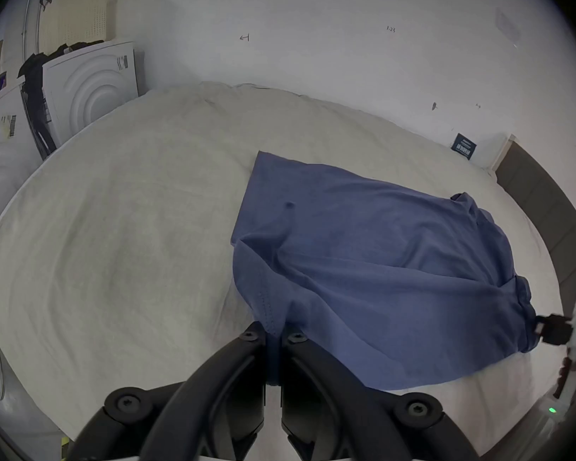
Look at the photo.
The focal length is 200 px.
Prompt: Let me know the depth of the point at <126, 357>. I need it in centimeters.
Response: 12.0 centimeters

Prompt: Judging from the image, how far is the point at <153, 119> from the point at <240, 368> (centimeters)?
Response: 60.4 centimeters

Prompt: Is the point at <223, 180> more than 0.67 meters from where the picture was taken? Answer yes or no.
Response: no

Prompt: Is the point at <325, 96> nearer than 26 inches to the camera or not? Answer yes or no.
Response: no

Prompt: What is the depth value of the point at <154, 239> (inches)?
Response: 8.0 inches

